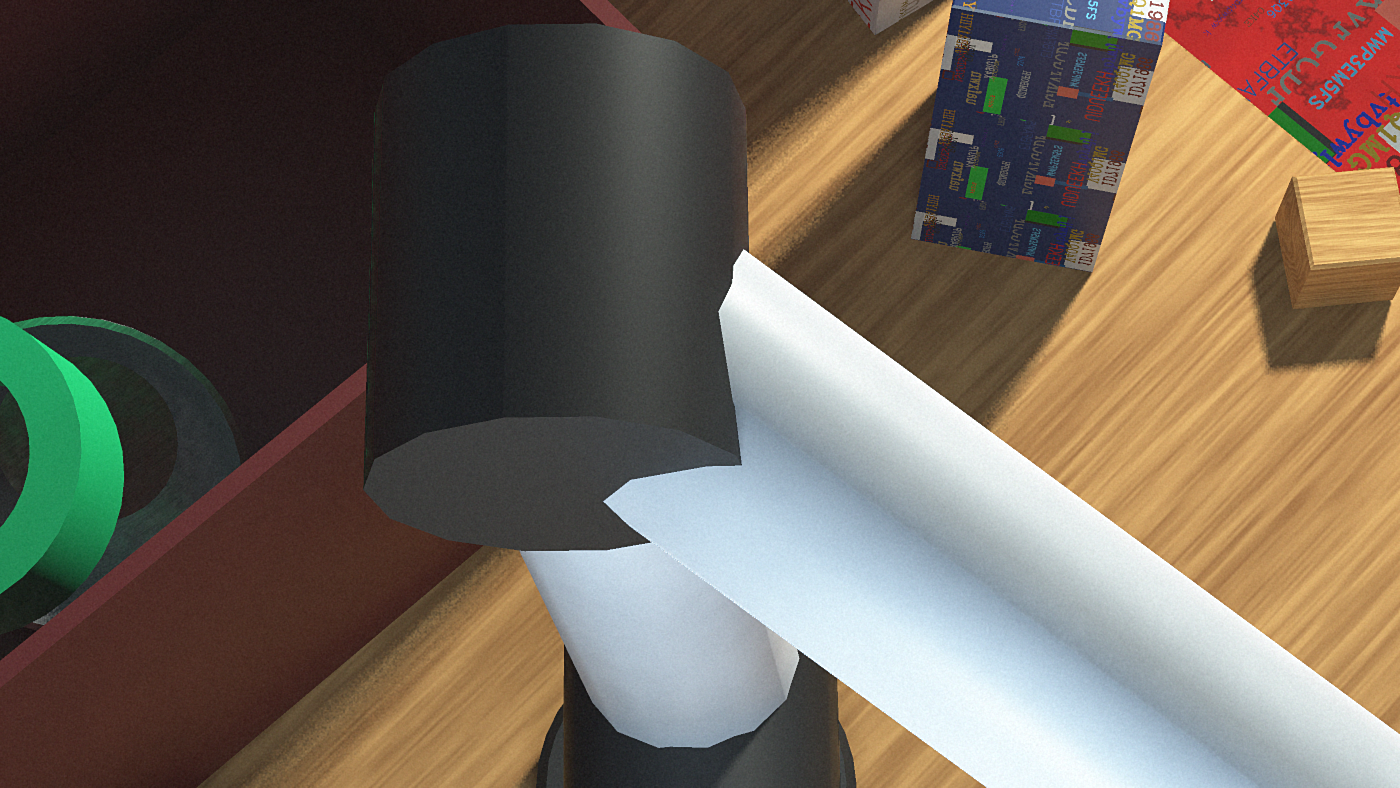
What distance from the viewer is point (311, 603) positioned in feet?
3.743

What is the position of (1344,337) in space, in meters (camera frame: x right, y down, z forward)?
(0.261, -0.023, 1.276)

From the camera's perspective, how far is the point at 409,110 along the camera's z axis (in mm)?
741

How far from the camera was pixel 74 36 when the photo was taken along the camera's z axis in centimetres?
125.4

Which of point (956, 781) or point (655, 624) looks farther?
point (956, 781)

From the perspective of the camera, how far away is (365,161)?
51.09 inches

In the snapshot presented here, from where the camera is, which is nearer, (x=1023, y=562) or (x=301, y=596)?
(x=1023, y=562)

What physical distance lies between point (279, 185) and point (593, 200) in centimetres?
59.9

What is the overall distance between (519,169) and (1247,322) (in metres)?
0.620

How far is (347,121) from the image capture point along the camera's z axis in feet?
4.280

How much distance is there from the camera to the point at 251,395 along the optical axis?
1258 mm

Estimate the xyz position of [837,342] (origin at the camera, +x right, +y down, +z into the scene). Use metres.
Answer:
(0.032, -0.012, 0.739)

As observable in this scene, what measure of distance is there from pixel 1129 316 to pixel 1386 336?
0.104 metres

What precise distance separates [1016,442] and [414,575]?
0.246 meters

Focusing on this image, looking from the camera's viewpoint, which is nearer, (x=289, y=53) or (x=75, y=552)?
(x=75, y=552)

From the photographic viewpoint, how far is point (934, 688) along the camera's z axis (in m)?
0.735

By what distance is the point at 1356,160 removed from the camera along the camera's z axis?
2103mm
